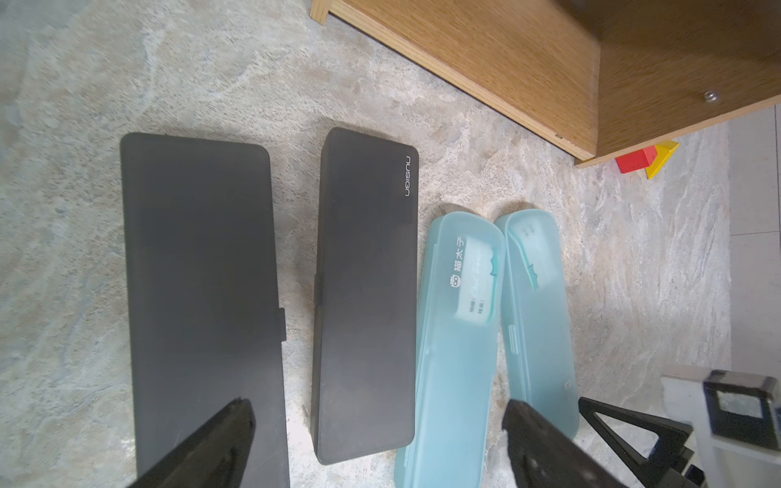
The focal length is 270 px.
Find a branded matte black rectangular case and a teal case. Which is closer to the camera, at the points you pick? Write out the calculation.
Branded matte black rectangular case: pixel (367, 229), depth ≈ 18.1 cm
Teal case: pixel (440, 460), depth ≈ 20.4 cm
Compare the depths: 18.1 < 20.4
Closer to the camera: branded matte black rectangular case
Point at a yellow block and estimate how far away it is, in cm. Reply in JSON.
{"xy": [665, 155], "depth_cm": 35.7}
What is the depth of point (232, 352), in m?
0.14
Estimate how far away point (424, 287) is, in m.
0.21
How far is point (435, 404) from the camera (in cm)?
20.5
